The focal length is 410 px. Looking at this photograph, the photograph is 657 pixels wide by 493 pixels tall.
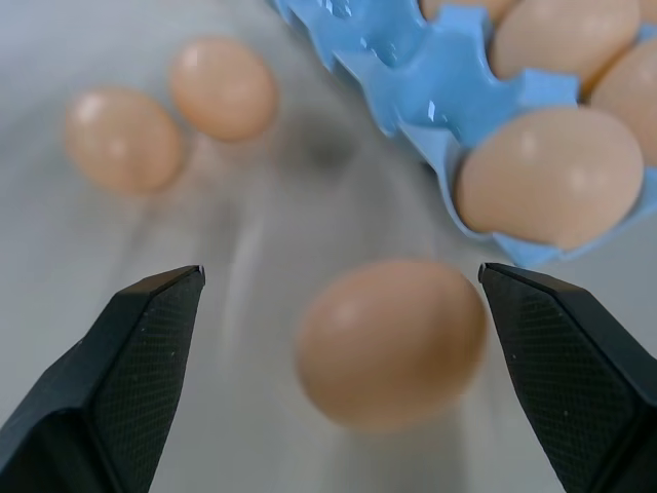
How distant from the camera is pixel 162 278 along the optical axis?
3.46 inches

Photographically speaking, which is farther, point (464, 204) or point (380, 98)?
point (380, 98)

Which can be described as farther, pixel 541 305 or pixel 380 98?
pixel 380 98

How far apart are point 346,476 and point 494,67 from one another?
0.481 ft

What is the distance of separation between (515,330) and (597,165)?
5.0 cm

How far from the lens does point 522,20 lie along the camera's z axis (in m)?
0.144

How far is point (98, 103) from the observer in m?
0.149

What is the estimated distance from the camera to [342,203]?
0.536ft

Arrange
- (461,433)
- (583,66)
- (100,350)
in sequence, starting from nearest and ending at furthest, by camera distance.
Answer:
(100,350)
(461,433)
(583,66)

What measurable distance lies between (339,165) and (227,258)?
0.062 metres

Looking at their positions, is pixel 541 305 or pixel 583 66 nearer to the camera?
pixel 541 305

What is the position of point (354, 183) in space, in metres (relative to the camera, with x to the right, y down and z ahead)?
(0.013, -0.026, 0.169)

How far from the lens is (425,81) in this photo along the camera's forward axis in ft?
0.529

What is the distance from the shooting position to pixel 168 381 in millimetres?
78

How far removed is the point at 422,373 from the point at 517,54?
0.119 metres

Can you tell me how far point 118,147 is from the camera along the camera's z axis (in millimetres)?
151

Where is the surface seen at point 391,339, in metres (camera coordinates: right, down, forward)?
(0.015, 0.021, 0.090)

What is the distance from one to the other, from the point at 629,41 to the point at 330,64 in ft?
0.360

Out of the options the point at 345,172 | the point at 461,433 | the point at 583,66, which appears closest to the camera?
the point at 461,433

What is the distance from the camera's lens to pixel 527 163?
0.352 feet

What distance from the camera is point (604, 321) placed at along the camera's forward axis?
0.067 meters

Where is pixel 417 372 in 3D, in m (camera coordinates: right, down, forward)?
(0.021, 0.028, 0.090)
